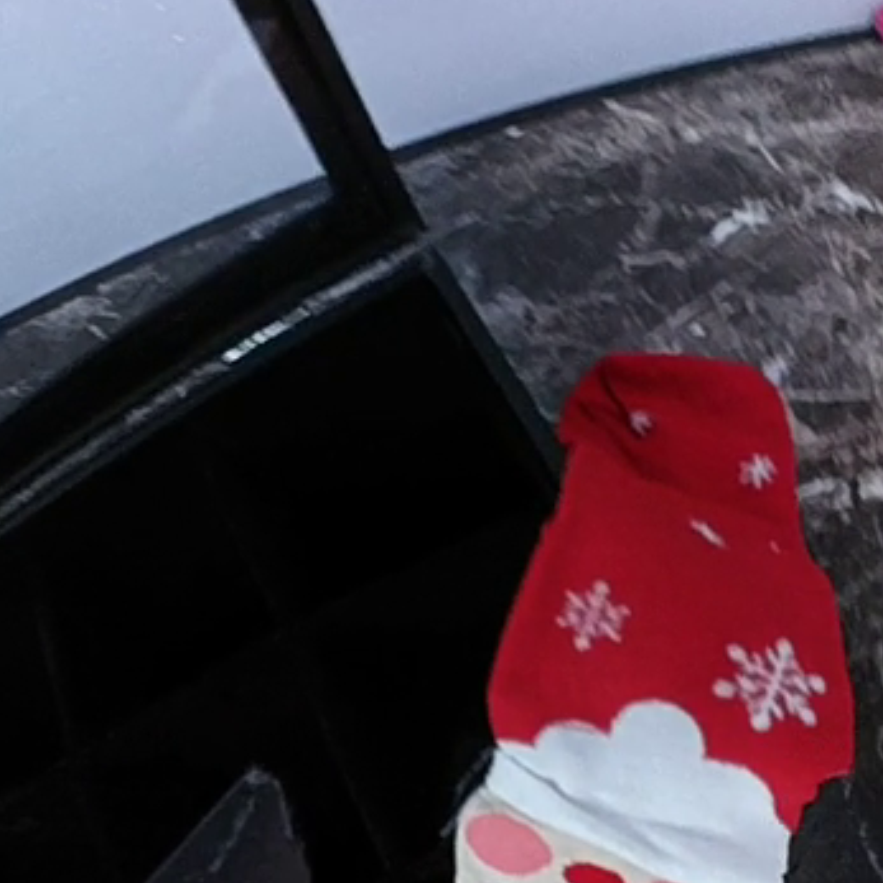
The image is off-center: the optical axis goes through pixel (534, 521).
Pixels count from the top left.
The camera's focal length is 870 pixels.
Input: What are the components, in millimeters, of the vector that starts at the fingertips and ends at the red sock? Use camera axes x right, y down, z forward.
Output: 28, 4, 104
